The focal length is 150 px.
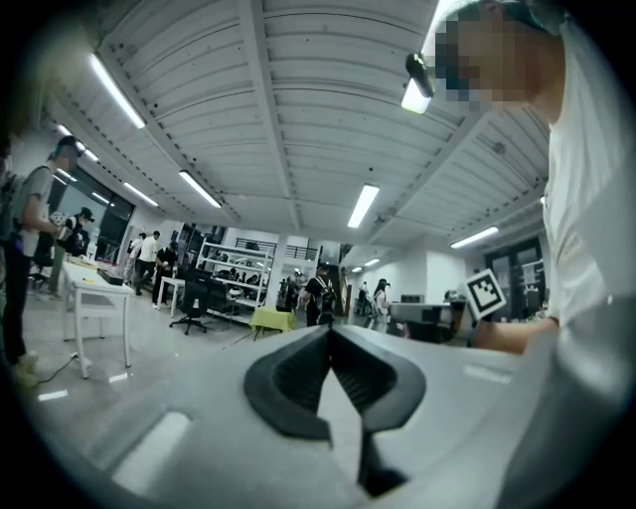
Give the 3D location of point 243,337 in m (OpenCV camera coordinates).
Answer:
(-1.597, 1.693, 2.582)

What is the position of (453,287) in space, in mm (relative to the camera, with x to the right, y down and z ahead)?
(3509, 920, 3230)

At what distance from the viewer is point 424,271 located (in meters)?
3.400

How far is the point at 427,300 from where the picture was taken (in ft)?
10.266

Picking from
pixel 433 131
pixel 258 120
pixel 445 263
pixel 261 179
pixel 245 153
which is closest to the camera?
pixel 433 131

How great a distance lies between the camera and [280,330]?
2701 mm

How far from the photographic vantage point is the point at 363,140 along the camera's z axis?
1613 millimetres

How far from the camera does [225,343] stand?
2086 millimetres

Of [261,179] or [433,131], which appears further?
[261,179]

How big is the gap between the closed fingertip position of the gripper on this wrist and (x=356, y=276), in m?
5.937

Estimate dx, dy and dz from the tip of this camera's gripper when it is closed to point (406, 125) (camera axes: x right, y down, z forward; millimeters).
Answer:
(954, -1529, 1163)

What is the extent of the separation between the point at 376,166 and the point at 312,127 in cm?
106.0

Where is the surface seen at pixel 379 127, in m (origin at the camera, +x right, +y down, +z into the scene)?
(0.657, -1.486, 1.394)

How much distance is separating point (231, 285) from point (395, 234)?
4863mm

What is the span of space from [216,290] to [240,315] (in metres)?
1.214

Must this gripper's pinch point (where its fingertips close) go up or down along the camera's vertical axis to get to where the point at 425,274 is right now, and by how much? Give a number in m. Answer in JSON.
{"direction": "down", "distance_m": 0.484}

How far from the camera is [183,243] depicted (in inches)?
204.71

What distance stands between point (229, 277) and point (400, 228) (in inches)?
188.69

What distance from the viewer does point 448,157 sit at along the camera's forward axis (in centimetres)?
130.0

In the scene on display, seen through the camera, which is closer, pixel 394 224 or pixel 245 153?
pixel 245 153

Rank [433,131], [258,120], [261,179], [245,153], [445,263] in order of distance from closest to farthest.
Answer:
[433,131] < [258,120] < [245,153] < [261,179] < [445,263]

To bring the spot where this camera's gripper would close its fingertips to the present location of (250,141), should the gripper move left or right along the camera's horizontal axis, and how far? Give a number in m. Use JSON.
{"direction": "left", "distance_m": 1.056}

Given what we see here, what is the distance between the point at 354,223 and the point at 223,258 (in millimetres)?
3563

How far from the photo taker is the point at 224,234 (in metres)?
5.716

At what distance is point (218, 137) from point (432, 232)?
195.97 inches

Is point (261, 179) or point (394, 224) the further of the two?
point (394, 224)

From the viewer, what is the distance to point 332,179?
240.9 centimetres
